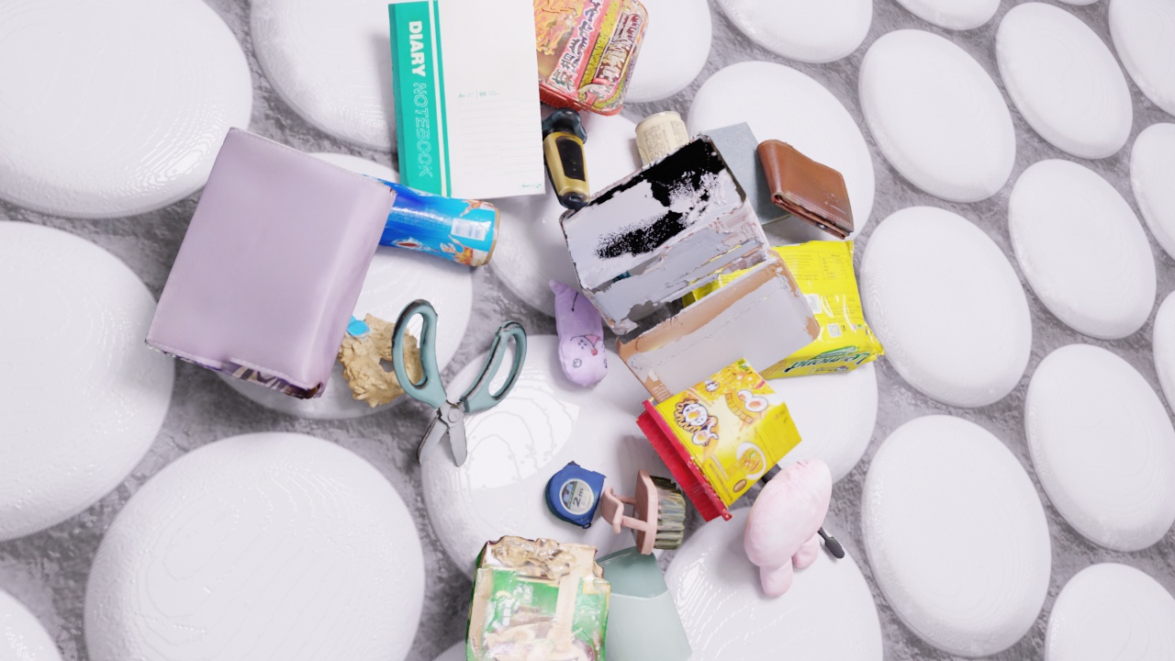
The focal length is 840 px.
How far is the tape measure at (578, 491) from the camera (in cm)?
82.2
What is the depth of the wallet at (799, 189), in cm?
98.4
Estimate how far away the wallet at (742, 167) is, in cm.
99.9
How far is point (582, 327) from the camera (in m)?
0.85
